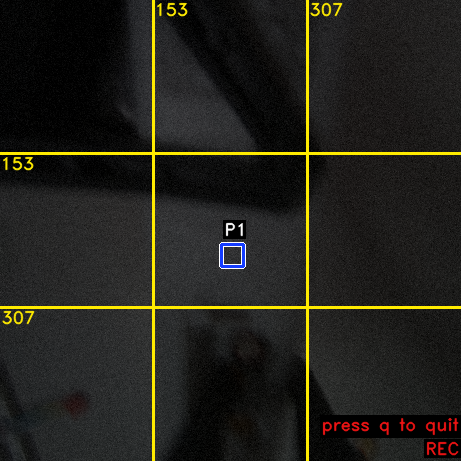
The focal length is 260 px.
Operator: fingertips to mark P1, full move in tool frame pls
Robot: 6 millimeters to the left, 51 millimeters up and 5 millimeters back in the hand's frame.
